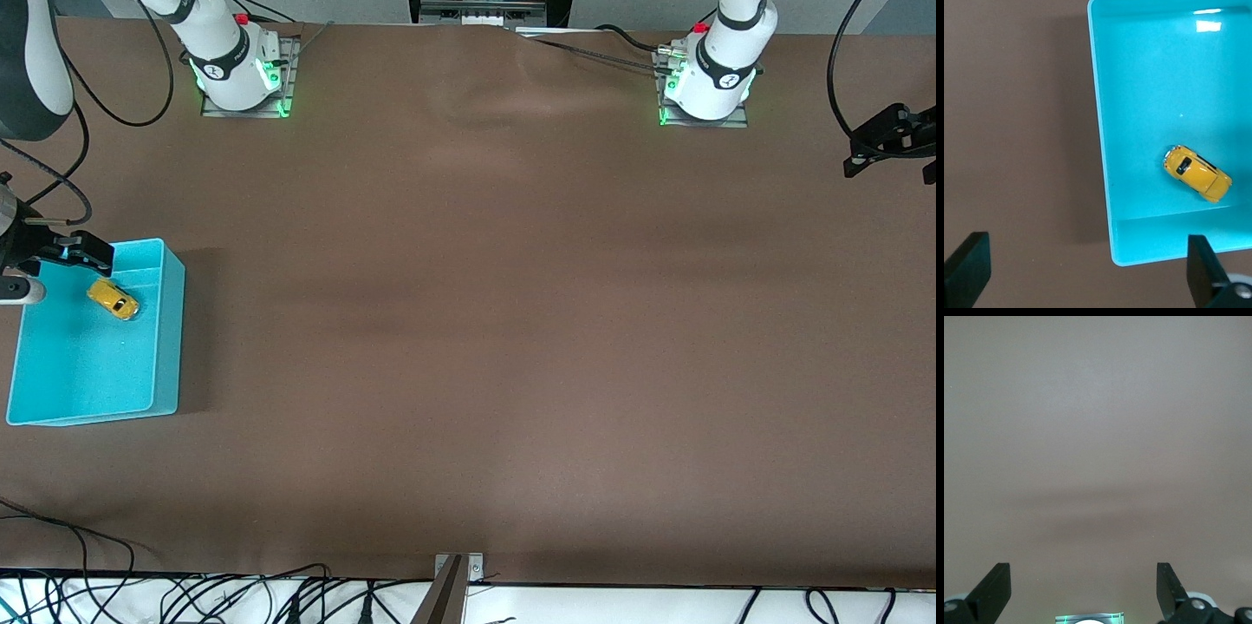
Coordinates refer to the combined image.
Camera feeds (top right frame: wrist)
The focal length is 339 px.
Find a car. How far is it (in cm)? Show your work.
Pixel: (1198, 174)
Edges: (1167, 153), (1226, 193)
Apparent size = sqrt((1226 - 1167)**2 + (193 - 153)**2) = 71 px
Real size ~ 10.4 cm
Distance = focal length * real size / apparent size = 339 * 10.4 / 71 = 49.7 cm
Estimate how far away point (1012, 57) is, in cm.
45.7
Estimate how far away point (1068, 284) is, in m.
0.516
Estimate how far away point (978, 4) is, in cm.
44.3
